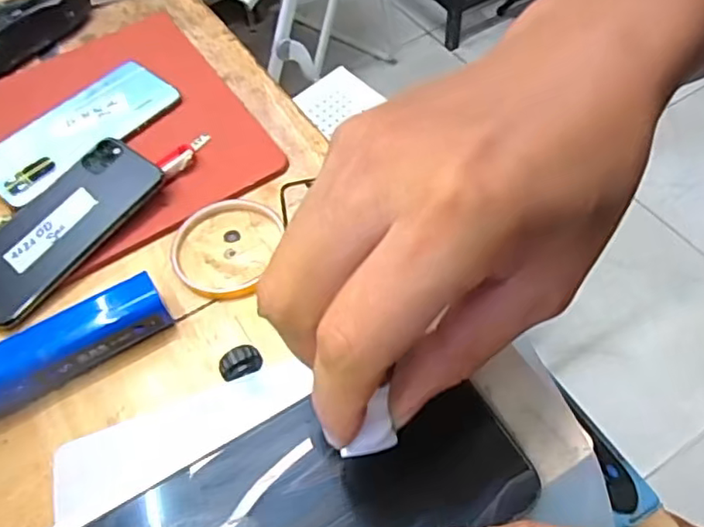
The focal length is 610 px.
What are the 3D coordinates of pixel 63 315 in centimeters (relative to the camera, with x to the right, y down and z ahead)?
(-18.1, 3.3, 38.3)

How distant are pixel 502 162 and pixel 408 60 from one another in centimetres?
156.7

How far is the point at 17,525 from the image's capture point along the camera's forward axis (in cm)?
34.0

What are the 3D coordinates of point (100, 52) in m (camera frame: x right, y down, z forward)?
(-0.235, -0.197, 0.581)

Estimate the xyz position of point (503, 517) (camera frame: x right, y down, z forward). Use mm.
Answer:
(51, 85, 201)

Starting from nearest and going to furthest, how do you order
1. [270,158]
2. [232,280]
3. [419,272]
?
[419,272], [232,280], [270,158]

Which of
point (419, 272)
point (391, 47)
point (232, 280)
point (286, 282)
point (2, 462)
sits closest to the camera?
point (419, 272)

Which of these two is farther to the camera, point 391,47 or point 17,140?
point 391,47

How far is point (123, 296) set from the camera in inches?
15.40

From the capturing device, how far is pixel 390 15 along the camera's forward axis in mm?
1680

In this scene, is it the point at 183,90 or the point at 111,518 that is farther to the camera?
the point at 183,90

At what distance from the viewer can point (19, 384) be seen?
36.5 cm

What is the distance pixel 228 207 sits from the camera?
46.4 cm

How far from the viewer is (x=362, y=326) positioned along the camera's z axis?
150 mm

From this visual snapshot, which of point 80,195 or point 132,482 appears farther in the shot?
point 80,195

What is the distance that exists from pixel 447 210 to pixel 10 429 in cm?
34.9

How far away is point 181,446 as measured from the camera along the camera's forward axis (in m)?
0.222

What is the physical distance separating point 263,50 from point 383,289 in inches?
68.72

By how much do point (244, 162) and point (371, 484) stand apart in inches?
13.06

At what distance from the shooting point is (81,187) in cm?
45.5

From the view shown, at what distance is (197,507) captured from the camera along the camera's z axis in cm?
20.7

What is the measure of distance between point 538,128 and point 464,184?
31 mm

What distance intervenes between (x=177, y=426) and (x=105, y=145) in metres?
0.310
